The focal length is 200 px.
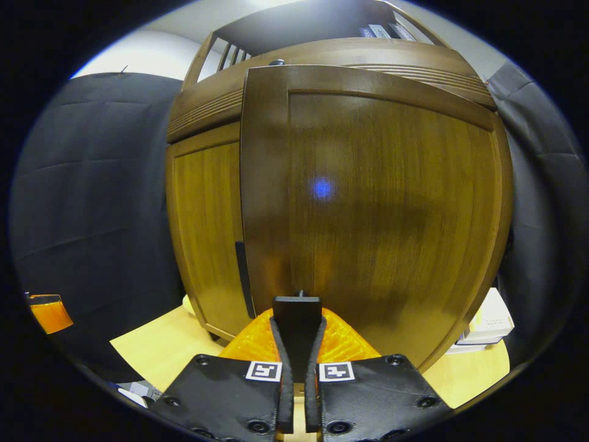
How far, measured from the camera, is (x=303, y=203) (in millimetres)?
127

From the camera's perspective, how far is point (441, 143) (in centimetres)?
9.7

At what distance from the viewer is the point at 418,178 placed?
108mm

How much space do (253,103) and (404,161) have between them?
0.349 feet

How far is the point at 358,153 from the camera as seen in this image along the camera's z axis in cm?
11.2

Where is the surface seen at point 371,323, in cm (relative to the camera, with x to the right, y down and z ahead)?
(6.8, 10.3, 14.3)

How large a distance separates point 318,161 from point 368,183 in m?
0.035

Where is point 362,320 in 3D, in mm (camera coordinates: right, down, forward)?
(59, 98, 144)

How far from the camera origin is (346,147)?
0.113 m

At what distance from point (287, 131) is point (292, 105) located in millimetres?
23

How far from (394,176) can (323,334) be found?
4.52 inches

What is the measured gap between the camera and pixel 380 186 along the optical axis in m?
0.115

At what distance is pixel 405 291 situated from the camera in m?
0.129

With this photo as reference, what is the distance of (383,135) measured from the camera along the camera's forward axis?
10.6 cm

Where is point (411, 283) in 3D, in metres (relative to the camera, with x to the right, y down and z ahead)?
(0.091, 0.055, 0.126)

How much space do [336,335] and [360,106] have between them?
155 millimetres

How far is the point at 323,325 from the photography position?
99mm

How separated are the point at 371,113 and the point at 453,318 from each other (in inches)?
8.51
